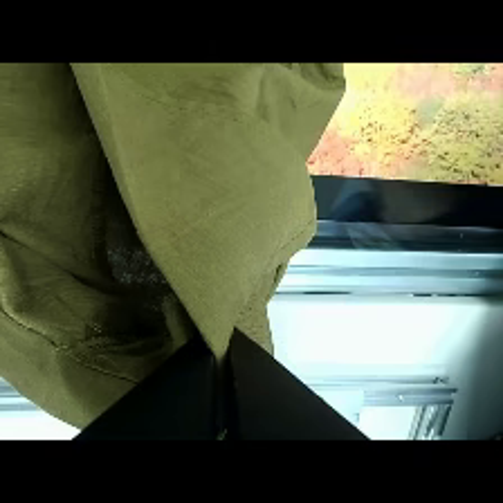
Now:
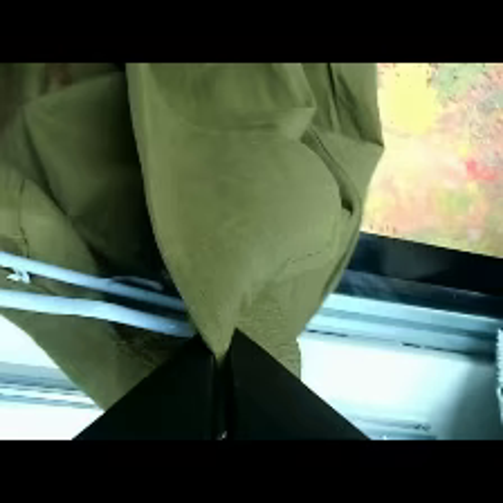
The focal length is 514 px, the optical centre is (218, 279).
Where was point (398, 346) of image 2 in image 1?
[408, 298]
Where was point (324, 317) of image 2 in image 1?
[319, 276]
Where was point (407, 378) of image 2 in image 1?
[420, 330]
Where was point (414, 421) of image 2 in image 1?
[431, 374]
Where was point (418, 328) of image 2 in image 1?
[427, 276]
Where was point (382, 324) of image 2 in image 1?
[387, 276]
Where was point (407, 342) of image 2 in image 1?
[417, 292]
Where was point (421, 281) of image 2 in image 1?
[423, 224]
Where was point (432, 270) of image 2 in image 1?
[434, 210]
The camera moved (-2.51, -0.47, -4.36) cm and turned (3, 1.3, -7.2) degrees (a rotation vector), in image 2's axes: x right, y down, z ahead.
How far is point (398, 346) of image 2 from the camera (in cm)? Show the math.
Same point in image 1: (408, 298)
Lens distortion: small
Without the rotation = (408, 298) rotated by (-3, -1.3, 7.2) degrees = (390, 348)
Shift in x = 390 − 398 = -8 px, too small to triangulate
Depth ≈ 56.4 cm
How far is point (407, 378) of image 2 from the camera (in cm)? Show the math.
Same point in image 1: (420, 330)
Lens distortion: small
Without the rotation = (420, 330) rotated by (-3, -1.3, 7.2) degrees = (399, 381)
Shift in x = 399 − 407 = -8 px, too small to triangulate
Depth ≈ 58.0 cm
